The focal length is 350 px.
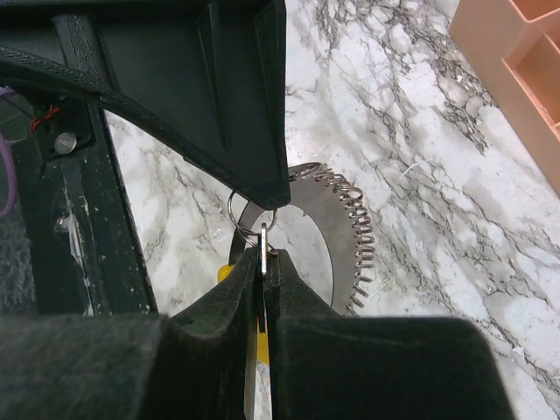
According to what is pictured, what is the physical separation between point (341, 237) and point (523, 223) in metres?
0.248

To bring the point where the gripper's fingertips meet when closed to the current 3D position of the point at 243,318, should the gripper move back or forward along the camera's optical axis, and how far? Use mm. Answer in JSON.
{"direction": "back", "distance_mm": 70}

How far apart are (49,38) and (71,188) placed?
375mm

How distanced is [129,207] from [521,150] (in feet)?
1.398

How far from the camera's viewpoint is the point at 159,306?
14.32 inches

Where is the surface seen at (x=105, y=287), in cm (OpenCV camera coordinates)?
(-19.5, 8.4, 37.9)

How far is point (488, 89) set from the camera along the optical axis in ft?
1.195

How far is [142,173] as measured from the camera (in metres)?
0.407

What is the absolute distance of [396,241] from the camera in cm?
34.2

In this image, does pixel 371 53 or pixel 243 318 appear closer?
pixel 243 318

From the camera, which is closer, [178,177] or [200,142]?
[200,142]

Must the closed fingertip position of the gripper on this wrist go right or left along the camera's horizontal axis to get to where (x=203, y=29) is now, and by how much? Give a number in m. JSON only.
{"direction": "left", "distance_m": 0.018}

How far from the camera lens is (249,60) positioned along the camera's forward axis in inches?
4.83

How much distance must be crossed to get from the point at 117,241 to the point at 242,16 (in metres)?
0.339

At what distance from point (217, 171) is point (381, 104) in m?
0.304

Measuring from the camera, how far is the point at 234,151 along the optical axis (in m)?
0.130

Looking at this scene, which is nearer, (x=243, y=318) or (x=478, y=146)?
(x=243, y=318)

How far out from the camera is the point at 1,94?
46.6 cm

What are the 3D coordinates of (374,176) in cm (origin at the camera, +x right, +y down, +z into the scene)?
(9.8, -3.7, 36.2)

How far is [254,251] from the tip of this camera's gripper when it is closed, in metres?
0.014

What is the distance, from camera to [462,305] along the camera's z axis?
31.8cm

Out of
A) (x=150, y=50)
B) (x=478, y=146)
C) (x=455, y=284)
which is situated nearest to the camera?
(x=150, y=50)

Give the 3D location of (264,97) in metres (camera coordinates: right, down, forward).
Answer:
(-0.006, -0.043, 0.129)

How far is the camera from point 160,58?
110 millimetres

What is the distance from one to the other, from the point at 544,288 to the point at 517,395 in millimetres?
98

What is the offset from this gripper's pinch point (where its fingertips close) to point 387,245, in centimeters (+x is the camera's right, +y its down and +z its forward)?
(11.2, 1.5, 19.4)

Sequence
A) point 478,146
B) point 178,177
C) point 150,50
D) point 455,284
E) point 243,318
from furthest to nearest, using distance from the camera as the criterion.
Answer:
point 178,177 → point 478,146 → point 455,284 → point 150,50 → point 243,318
